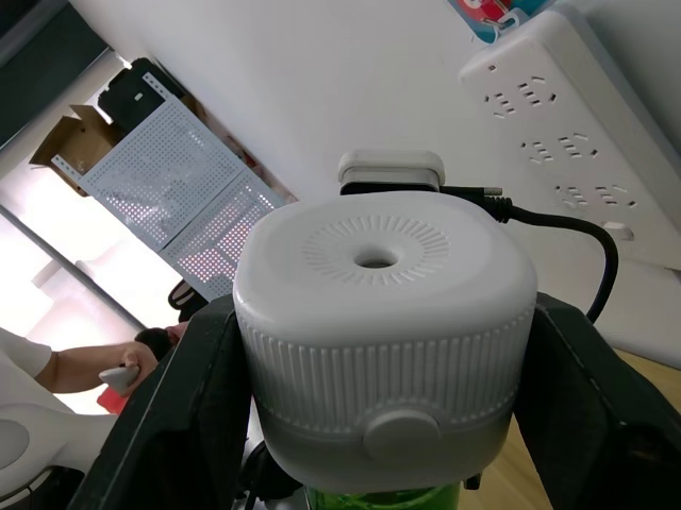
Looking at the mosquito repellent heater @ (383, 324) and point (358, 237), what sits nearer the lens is the mosquito repellent heater @ (383, 324).
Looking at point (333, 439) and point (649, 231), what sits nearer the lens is point (333, 439).
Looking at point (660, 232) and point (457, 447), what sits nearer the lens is point (457, 447).
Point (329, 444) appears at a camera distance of 7.4 cm.
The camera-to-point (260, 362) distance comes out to 7.2 cm.
